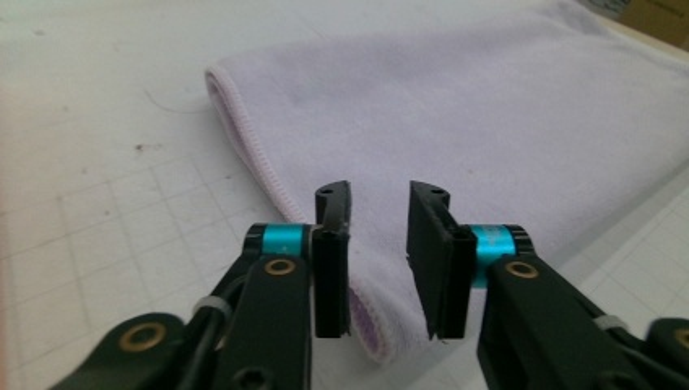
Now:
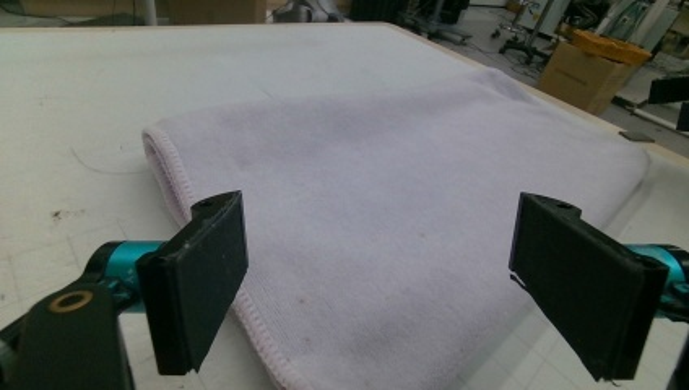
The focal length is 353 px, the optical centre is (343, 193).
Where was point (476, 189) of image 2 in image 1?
[531, 128]
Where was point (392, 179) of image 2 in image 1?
[442, 117]
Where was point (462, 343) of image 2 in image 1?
hidden
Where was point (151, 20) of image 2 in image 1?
out of view
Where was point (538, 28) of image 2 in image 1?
out of view
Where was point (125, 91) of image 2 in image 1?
[185, 36]
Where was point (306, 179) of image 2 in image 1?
[356, 116]
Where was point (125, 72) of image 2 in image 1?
[184, 18]
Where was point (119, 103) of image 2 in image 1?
[181, 47]
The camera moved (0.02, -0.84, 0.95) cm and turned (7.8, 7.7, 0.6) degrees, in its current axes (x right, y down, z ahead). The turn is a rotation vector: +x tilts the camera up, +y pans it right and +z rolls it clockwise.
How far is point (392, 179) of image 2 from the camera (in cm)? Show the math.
Same point in image 1: (442, 117)
Lens distortion: small
With the camera's turn undone = (442, 117) rotated by (-7.8, -7.7, -0.6) degrees = (390, 167)
Shift in y = 167 - 179 = -12 px
Pixels from centre = 167 - 193 = -26 px
Depth = (focal length · move down - pixels from centre · move ahead) / shift = (353 · (-0.84) - (-26) · 0.95) / (-12) = (-296.52 - (-24.7)) / (-12) = -271.82 / (-12) = 22.7 cm
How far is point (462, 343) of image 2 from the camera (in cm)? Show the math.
Same point in image 1: hidden, so can't triangulate
Depth ≈ 14.5 cm
